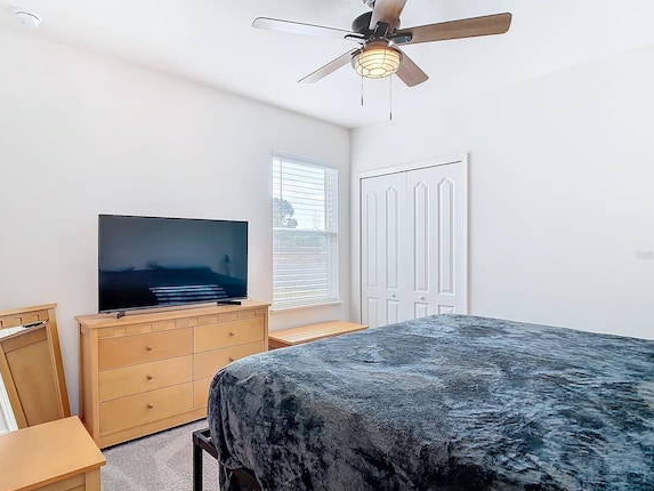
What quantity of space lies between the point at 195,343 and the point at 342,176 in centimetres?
272

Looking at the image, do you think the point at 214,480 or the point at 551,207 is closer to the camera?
the point at 214,480

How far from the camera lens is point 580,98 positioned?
3.22 metres

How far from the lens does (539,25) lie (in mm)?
2622

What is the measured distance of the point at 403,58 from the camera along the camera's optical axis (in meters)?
2.29

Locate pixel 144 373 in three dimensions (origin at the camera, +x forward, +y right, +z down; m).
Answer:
(2.67, -1.27, 0.89)

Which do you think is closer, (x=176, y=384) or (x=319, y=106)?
(x=176, y=384)

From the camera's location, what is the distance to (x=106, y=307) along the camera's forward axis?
104 inches

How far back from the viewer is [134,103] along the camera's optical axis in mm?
3073

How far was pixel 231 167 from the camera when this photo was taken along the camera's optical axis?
3.69 metres

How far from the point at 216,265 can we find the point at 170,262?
15.6 inches

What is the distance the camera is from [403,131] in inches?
172

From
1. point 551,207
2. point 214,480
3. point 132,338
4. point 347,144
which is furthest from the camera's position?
point 347,144

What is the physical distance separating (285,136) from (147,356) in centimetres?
256

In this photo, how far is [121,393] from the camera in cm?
256

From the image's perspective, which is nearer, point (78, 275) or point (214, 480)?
point (214, 480)

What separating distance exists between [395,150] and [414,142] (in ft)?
0.81

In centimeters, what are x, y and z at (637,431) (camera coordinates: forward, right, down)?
(106, 82, 49)

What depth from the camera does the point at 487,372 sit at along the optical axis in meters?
1.53

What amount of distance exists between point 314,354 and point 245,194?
7.75ft

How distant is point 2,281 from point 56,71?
1478 mm

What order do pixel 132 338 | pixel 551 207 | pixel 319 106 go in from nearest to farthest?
pixel 132 338, pixel 551 207, pixel 319 106

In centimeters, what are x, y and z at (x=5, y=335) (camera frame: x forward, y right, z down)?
(231, -196, 55)
